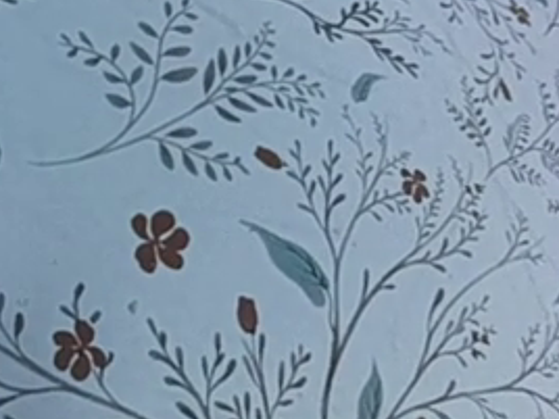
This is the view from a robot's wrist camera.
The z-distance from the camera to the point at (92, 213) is 163 mm.
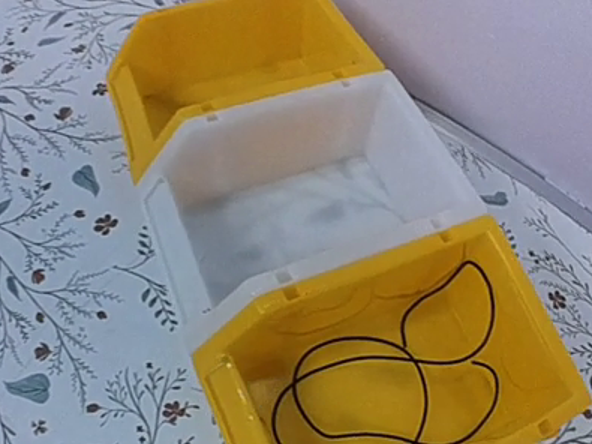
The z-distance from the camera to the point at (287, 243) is 342 mm.
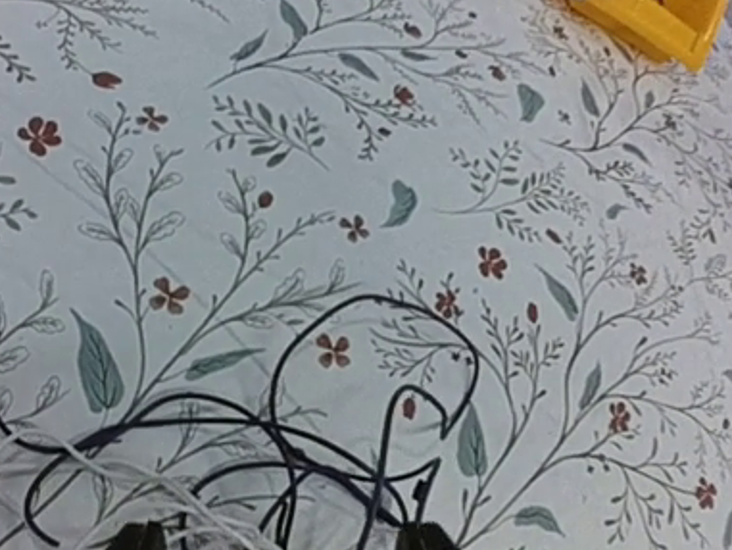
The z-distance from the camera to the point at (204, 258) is 230 mm.
